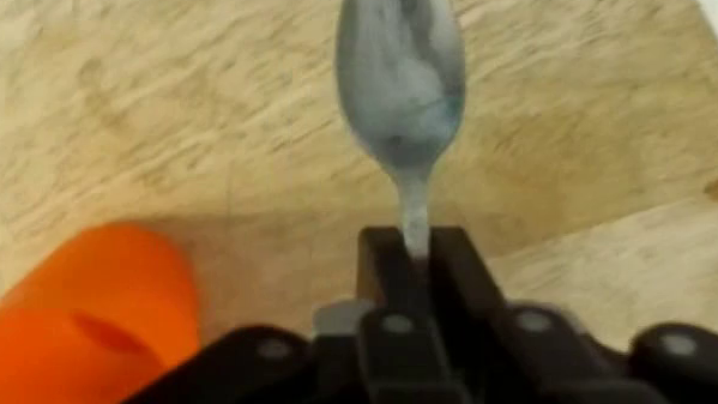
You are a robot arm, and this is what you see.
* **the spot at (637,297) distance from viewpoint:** 325 mm
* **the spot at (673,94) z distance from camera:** 300 mm
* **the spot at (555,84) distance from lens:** 296 mm
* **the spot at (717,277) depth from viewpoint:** 324 mm
